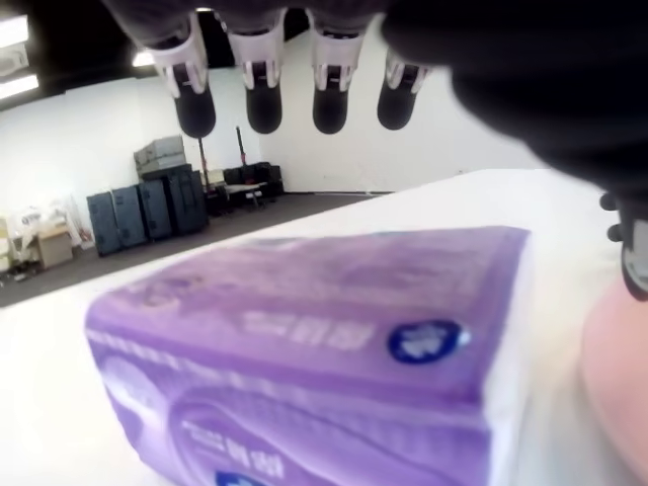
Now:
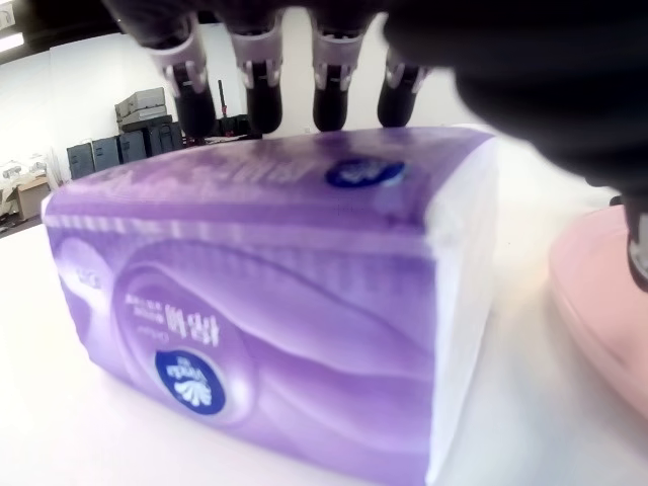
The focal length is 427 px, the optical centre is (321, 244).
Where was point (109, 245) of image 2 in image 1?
[162, 375]
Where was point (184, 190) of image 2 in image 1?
[241, 340]
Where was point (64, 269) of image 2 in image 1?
[110, 381]
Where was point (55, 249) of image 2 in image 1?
[98, 361]
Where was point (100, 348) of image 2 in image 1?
[152, 452]
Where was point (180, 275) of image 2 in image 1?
[242, 418]
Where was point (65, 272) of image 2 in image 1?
[111, 384]
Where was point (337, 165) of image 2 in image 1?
[397, 331]
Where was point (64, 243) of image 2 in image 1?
[109, 359]
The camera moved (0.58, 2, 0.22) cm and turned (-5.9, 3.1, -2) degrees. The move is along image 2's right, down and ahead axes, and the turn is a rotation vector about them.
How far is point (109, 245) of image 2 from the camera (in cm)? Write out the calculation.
In image 1: (162, 375)
Lens distortion: too large to triangulate
Depth ~ 8.9 cm
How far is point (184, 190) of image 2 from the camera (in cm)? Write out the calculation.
In image 1: (241, 340)
Lens distortion: too large to triangulate
Depth ~ 7.6 cm
